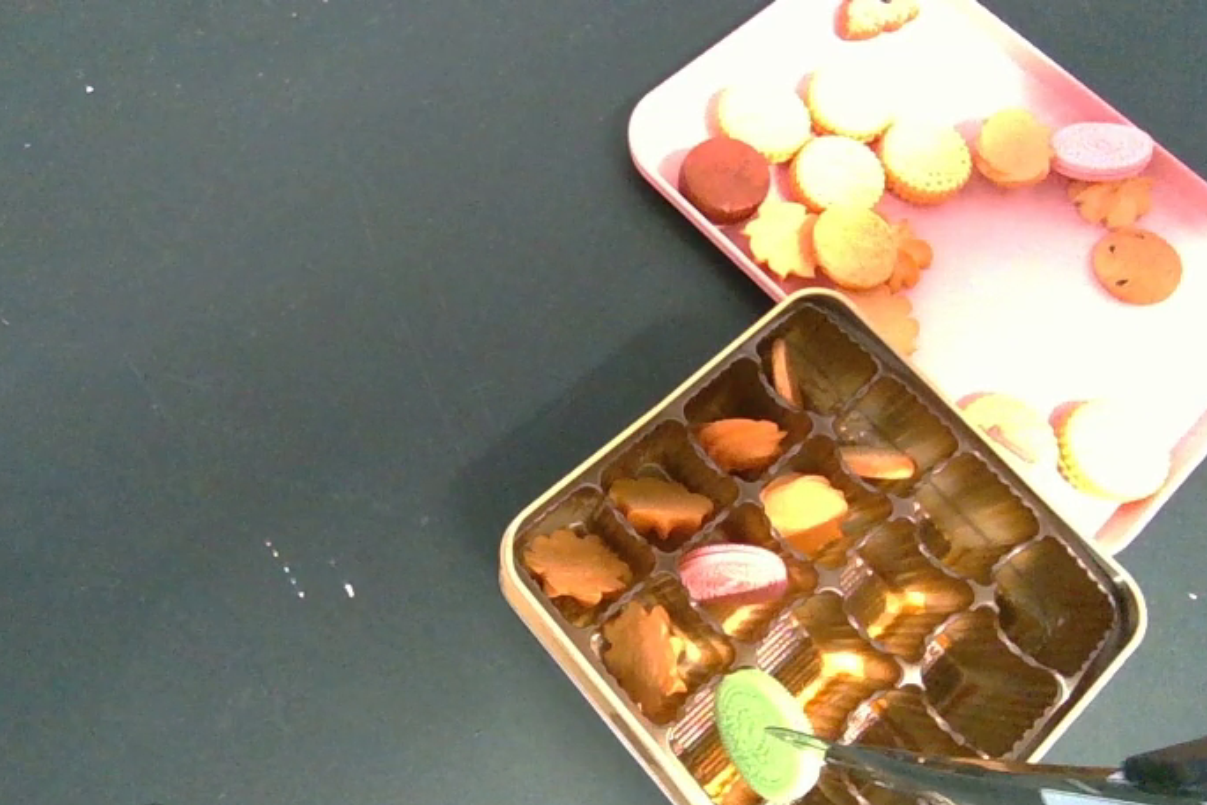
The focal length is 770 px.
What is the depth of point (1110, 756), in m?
0.319
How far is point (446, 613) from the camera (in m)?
0.326
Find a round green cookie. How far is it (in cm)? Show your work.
Pixel: (762, 733)
Edges: (730, 756), (802, 713)
Size in the image = sqrt((802 - 730)**2 + (756 - 713)**2) = 84 px
Actual size ~ 2.9 cm
Distance = focal length * actual size / size in the image = 770 * 2.9 / 84 = 26.6 cm
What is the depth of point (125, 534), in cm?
33.1
